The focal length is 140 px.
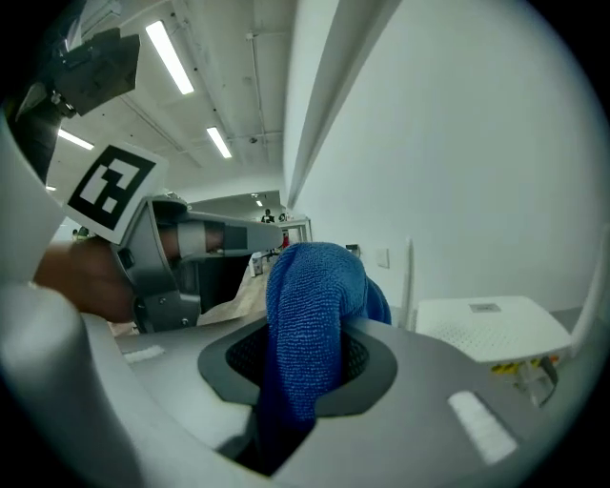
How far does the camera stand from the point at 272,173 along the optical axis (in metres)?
4.47

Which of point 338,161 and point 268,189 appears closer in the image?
point 338,161

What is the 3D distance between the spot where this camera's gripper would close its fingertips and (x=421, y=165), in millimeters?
541

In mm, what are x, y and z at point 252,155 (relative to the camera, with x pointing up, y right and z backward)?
(2558, -1595, -3843)

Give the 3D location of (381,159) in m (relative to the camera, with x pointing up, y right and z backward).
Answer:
(0.349, 0.329, -0.531)

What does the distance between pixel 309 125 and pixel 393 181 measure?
3.242 ft

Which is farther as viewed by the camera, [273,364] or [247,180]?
[247,180]

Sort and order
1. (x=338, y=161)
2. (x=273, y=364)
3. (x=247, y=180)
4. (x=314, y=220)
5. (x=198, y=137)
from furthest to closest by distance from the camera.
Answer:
(x=247, y=180) > (x=198, y=137) > (x=314, y=220) > (x=338, y=161) > (x=273, y=364)

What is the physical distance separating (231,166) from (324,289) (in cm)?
523.0

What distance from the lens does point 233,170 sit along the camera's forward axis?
410.5cm

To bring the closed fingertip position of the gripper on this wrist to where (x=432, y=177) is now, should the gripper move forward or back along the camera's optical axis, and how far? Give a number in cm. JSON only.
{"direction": "forward", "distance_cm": 22.5}

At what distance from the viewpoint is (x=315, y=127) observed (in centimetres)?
108.3

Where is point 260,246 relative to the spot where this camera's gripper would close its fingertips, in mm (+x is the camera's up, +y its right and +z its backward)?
(48, -34, -23)

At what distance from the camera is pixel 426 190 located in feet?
1.19

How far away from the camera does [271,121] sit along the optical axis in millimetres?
2647

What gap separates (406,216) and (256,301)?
125.5cm

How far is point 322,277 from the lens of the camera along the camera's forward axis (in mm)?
82

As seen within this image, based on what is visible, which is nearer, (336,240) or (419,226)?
(419,226)

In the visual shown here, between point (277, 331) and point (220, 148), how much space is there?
13.317ft

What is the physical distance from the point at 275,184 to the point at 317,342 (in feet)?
16.47

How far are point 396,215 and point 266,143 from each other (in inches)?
159.01

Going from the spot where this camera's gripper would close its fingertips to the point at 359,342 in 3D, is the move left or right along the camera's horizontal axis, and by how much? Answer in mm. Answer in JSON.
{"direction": "right", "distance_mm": 35}

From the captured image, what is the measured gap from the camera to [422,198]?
383mm

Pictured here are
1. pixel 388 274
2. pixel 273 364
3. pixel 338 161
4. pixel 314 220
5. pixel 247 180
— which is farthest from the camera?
pixel 247 180

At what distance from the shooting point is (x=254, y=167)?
427.0 centimetres

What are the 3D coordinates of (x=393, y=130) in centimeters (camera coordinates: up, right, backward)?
(42.5, 33.7, -42.2)

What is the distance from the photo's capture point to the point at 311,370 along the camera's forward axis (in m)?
0.06
